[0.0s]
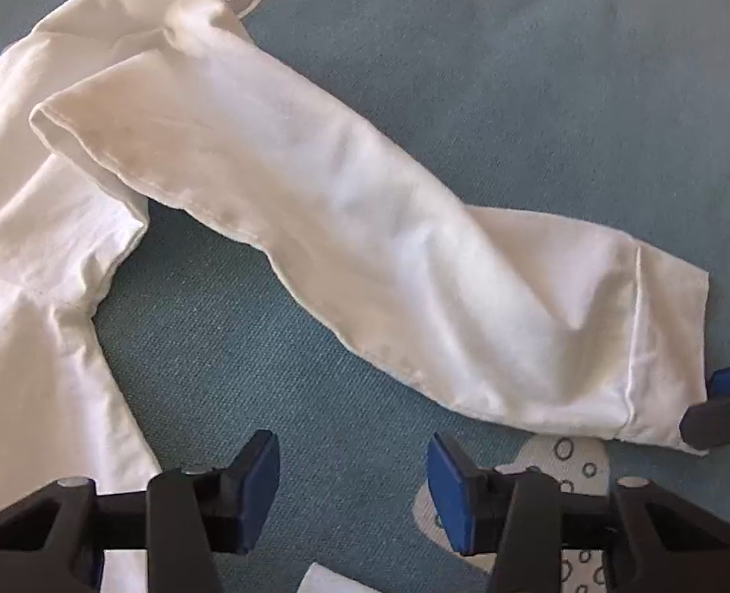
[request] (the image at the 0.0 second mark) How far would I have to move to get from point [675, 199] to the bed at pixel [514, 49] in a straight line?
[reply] 12 centimetres
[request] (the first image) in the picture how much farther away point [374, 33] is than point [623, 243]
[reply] 4 centimetres
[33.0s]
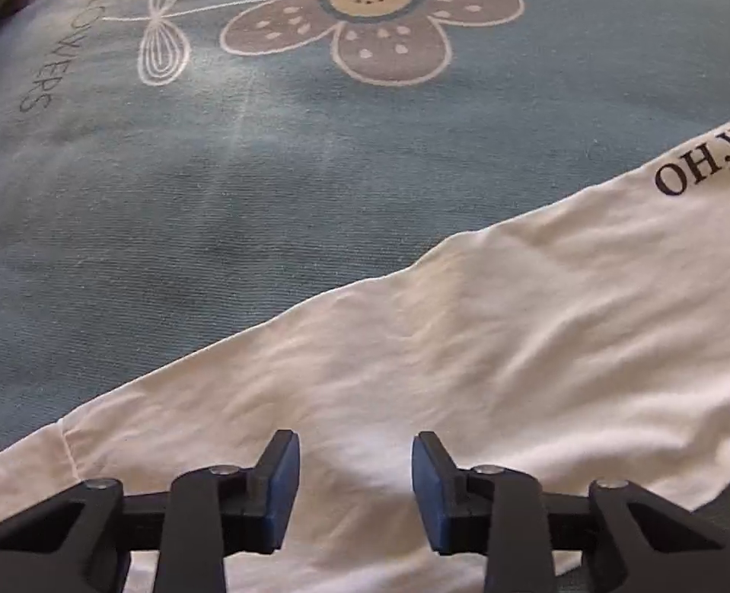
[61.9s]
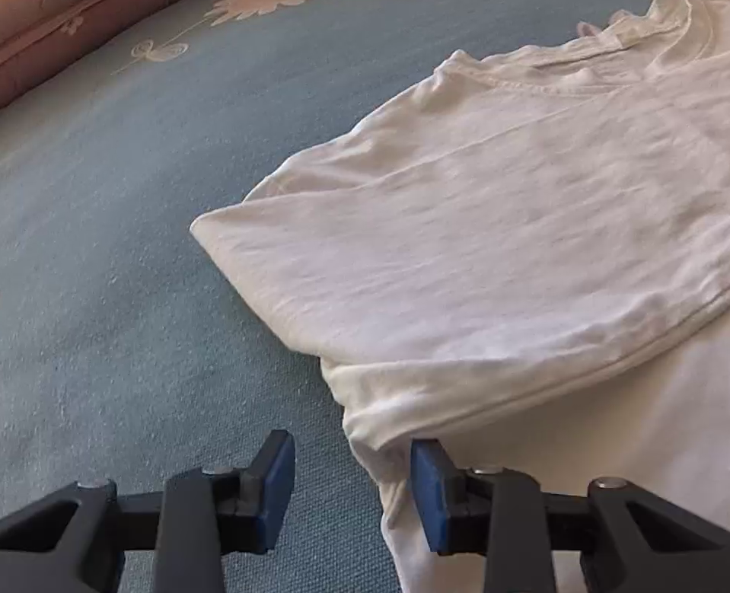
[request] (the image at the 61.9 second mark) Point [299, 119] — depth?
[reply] 33 centimetres
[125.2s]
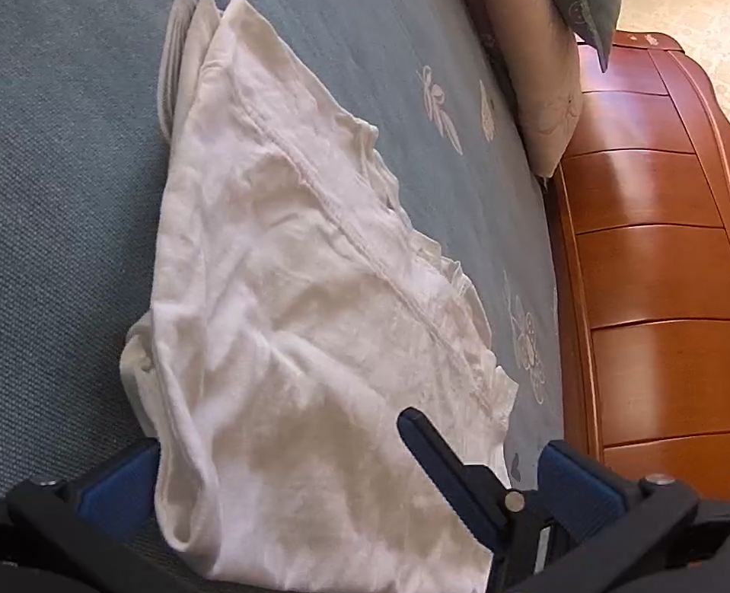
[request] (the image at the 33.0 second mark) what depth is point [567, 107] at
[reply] 25 centimetres
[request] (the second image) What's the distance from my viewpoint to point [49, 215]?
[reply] 26 centimetres
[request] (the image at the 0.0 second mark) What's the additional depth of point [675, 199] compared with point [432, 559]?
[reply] 8 centimetres
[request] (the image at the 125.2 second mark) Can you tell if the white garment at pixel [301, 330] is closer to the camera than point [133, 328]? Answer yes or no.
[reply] No
